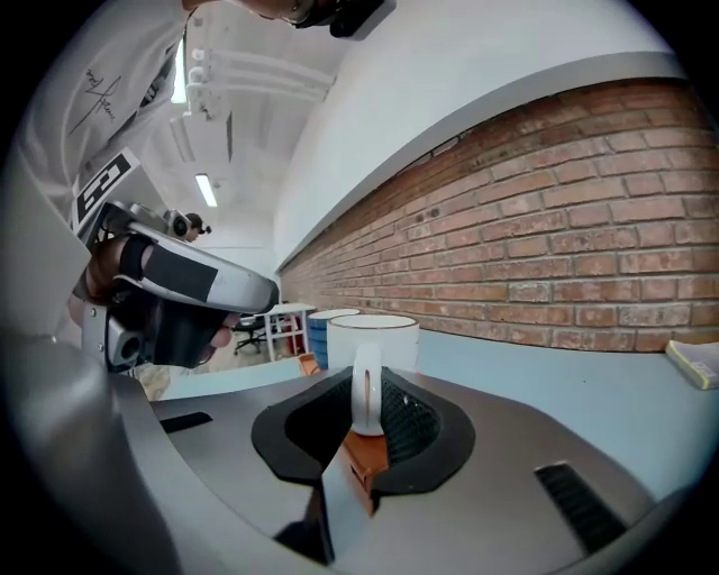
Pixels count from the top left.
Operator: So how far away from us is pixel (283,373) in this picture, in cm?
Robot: 35.7
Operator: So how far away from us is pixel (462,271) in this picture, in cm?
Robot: 49.8
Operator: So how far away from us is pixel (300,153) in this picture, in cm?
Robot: 169.1
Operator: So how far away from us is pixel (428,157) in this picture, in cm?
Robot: 54.0
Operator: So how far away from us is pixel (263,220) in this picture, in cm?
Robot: 367.9
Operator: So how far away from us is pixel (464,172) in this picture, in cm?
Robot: 44.6
